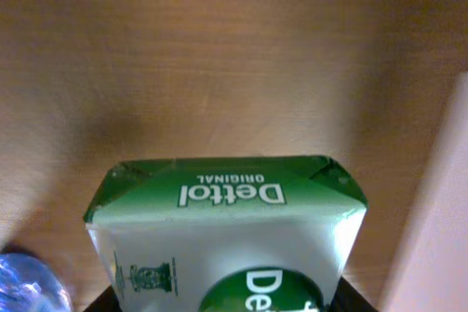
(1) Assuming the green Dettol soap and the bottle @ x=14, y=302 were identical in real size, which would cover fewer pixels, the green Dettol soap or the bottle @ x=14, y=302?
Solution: the bottle
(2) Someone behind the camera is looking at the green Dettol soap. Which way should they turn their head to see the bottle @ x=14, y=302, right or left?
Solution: left
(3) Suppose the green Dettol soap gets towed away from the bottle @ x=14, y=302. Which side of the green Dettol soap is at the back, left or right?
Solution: left
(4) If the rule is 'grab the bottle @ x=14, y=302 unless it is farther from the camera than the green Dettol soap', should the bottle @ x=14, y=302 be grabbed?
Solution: no
